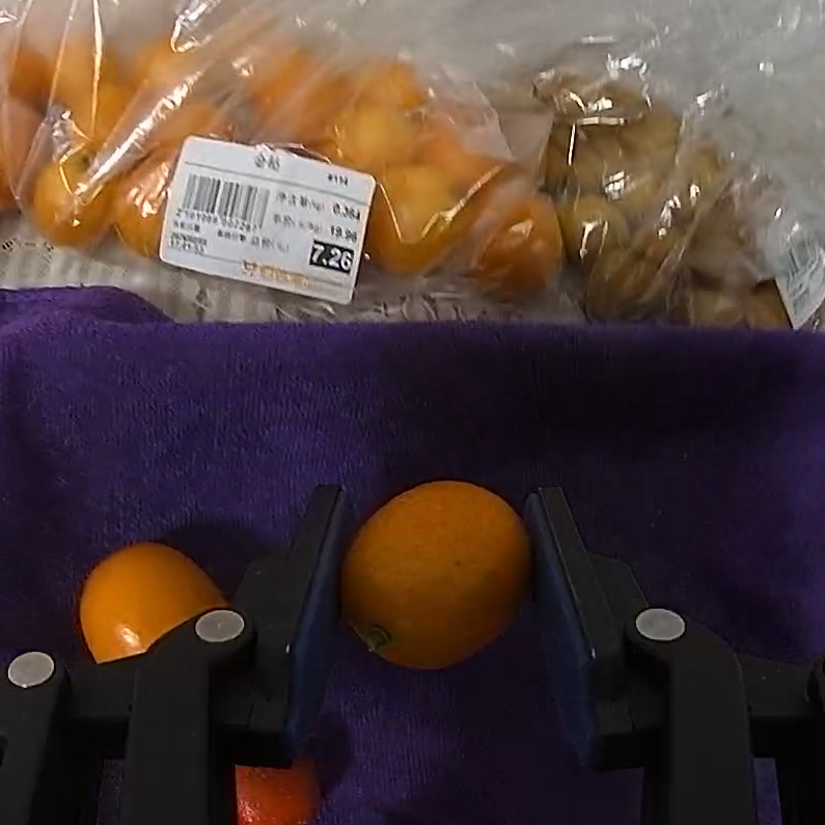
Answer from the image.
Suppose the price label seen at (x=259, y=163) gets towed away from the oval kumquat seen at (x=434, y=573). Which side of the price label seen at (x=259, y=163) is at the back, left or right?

right

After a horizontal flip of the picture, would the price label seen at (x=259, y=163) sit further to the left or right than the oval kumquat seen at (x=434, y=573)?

right

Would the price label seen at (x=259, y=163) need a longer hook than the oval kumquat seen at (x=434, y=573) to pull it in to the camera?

yes

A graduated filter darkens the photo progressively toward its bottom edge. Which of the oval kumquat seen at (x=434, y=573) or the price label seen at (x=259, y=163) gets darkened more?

the oval kumquat

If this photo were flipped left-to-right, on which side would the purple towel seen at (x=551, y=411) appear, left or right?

left

